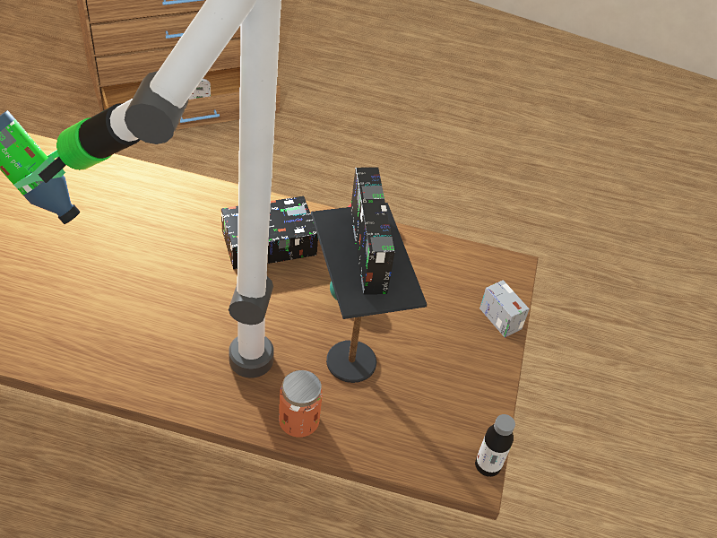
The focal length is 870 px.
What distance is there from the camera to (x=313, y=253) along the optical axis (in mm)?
1680

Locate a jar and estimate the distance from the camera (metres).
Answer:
(300, 403), 1.345 metres

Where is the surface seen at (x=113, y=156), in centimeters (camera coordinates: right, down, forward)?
(-51.3, -23.5, 182.0)

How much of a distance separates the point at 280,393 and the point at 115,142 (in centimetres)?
50.0

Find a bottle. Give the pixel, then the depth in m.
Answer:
[25,163], 1.213 m

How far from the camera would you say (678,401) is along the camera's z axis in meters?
2.70

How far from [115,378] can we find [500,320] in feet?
2.25

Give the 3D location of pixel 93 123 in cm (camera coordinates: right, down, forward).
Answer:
(-32.6, -18.0, 107.2)

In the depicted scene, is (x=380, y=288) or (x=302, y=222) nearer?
(x=380, y=288)

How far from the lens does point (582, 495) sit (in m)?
2.46

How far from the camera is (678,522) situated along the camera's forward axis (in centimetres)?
242.7

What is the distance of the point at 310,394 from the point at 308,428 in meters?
0.08

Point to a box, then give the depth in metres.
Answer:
[504,308], 1.563 metres

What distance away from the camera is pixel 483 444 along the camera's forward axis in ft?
4.48

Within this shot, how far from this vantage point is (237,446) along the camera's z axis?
141.9 cm

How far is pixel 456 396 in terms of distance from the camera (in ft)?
4.93

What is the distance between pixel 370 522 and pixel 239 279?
1.23 m

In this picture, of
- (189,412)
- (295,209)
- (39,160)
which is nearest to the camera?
(39,160)

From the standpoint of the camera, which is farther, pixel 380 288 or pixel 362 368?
pixel 362 368

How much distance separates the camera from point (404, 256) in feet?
4.35
